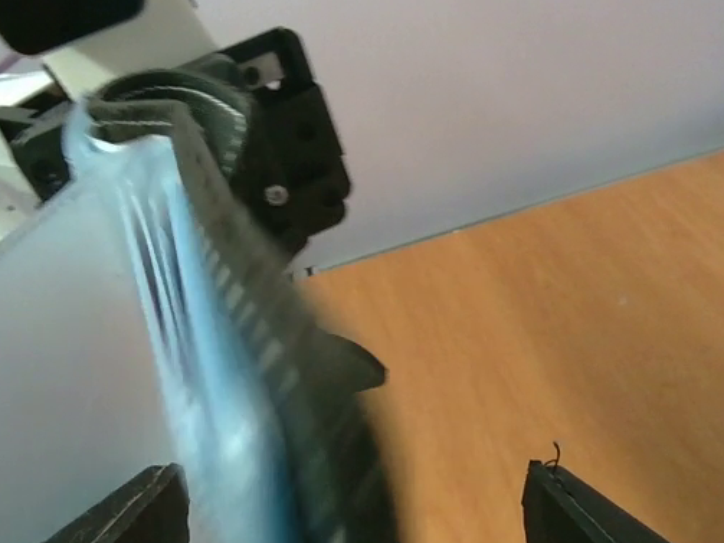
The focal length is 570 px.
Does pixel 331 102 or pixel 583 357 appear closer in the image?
pixel 583 357

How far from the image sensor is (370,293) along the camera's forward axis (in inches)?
27.01

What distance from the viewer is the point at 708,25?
0.713 metres

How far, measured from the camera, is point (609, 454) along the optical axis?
1.485ft

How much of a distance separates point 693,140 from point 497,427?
1.850ft

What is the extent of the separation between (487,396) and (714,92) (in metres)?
0.558

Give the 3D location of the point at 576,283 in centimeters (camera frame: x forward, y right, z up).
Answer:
(61.3, 23.1, -1.3)

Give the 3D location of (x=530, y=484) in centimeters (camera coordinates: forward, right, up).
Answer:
(9.1, 2.8, -3.5)

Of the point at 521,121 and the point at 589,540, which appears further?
the point at 521,121

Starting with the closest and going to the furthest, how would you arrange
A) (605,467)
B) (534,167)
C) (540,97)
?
(605,467) < (540,97) < (534,167)

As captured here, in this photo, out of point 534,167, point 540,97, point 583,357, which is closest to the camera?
point 583,357

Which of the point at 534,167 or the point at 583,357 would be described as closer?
the point at 583,357

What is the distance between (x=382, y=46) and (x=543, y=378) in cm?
41.1

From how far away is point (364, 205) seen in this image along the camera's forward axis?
78.6 centimetres

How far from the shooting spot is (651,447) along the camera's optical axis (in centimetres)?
44.8

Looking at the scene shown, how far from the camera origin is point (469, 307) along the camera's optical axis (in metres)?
0.623

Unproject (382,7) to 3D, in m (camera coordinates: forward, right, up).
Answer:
(0.639, 0.022, 0.292)

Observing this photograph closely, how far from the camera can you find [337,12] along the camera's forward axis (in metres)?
0.635

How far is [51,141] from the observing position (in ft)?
0.550

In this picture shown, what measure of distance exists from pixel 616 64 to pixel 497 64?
0.158 m

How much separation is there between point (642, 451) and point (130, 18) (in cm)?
46.1

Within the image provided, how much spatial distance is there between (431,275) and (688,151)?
0.441 meters

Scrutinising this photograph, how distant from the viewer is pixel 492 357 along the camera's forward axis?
560mm
